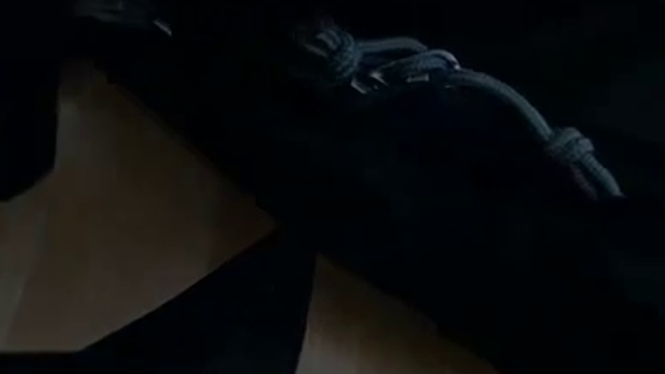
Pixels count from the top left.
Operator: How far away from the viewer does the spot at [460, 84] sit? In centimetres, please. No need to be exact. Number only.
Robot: 13
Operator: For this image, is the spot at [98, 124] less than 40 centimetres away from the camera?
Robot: Yes
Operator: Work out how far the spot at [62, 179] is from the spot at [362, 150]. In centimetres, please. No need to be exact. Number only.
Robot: 8
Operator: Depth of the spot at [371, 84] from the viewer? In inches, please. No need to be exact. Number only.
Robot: 5
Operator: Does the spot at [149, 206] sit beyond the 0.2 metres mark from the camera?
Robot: No
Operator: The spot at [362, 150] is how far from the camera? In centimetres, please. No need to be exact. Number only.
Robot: 13
